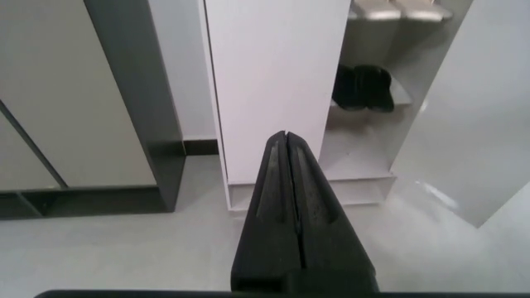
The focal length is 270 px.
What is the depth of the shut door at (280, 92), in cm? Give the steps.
Actual size ≈ 22.9 cm
Endpoints: (215, 92), (331, 92)
Size in the image = 331 - 215 = 116 px
Depth = focal length * actual size / size in the image = 270 * 22.9 / 116 = 53.3 cm
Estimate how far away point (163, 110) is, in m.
0.73
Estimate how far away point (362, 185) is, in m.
0.82
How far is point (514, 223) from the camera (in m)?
0.77
